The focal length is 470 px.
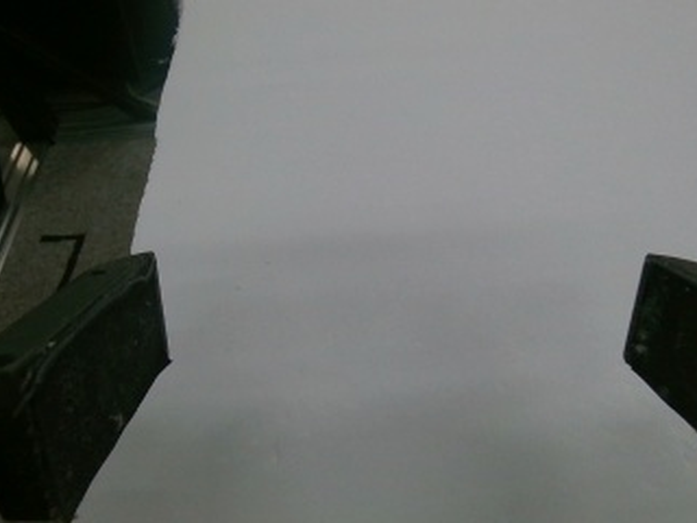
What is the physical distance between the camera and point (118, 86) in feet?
3.213

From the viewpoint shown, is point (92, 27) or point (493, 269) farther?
point (92, 27)

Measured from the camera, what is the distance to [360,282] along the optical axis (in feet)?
0.553

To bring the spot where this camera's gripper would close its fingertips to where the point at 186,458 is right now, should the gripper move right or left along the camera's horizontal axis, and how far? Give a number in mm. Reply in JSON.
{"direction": "left", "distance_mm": 56}

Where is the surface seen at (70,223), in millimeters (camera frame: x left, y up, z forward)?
(577, 79, 975)

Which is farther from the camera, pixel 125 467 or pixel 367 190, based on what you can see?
pixel 367 190

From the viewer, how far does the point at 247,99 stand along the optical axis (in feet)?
0.764

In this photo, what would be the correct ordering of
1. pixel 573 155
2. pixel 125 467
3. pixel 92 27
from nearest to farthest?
pixel 125 467, pixel 573 155, pixel 92 27

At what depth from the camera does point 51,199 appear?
1015 millimetres

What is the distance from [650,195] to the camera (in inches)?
7.25

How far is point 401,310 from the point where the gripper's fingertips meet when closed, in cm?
5.3

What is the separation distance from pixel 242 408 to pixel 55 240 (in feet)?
3.230

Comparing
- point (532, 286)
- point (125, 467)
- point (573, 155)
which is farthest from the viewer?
point (573, 155)

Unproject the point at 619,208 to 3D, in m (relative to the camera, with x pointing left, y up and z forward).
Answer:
(-0.105, 0.021, 0.182)

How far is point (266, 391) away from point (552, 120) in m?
0.170

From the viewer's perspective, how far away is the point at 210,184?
0.200 meters

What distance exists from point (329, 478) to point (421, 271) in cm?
7.6

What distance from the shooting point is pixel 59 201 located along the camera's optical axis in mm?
1009

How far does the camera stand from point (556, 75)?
233 millimetres

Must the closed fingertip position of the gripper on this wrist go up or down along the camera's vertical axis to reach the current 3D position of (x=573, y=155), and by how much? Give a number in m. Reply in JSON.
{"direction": "up", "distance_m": 0.047}

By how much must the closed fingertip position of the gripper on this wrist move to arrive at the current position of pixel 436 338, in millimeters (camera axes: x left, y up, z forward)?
(-19, -23, 43)

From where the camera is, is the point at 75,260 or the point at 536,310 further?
the point at 75,260

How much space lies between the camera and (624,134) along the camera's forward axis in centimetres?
20.6

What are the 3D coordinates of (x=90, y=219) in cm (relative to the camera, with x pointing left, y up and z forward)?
(54.0, 8.9, 98.2)

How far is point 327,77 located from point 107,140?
1.063 metres

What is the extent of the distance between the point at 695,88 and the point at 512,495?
0.211m

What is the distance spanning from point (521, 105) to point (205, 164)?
14.7 centimetres
